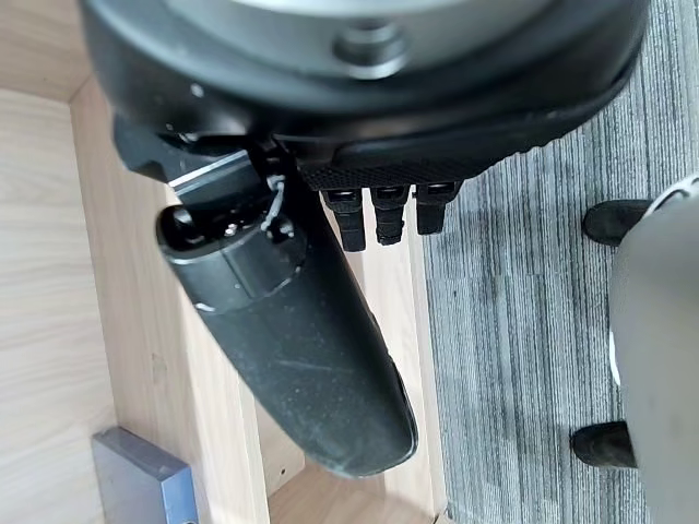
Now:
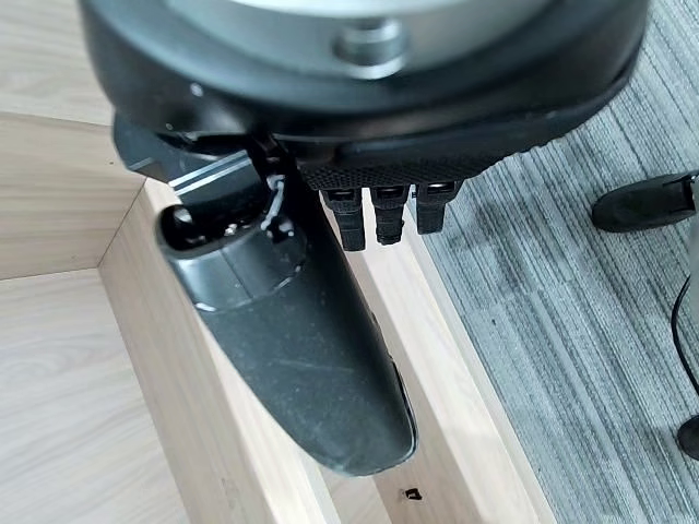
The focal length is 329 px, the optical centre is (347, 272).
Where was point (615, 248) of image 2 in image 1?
[590, 257]
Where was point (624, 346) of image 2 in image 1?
[560, 347]
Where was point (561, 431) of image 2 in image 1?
[477, 404]
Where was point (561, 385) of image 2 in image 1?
[492, 366]
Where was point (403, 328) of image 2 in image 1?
[370, 273]
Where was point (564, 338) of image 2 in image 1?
[510, 326]
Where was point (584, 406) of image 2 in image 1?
[504, 389]
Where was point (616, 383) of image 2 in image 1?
[540, 377]
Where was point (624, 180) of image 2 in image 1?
[626, 195]
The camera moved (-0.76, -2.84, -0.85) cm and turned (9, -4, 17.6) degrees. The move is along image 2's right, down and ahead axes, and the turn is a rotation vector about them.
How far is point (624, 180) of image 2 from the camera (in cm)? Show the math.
Same point in image 1: (626, 195)
Lens distortion: small
Without the rotation = (626, 195) rotated by (-9, 4, -17.6) degrees = (624, 160)
Disparity in y = 160 − 180 = -20 px
Pixels from centre = 160 − 272 = -112 px
Depth = (focal length × move down − pixels from centre × move ahead) ÷ disparity = (329 × (-2.84) − (-112) × (-0.85)) ÷ (-20) = (-934.36 − 95.2) ÷ (-20) = -1029.56 ÷ (-20) = 51.5 cm
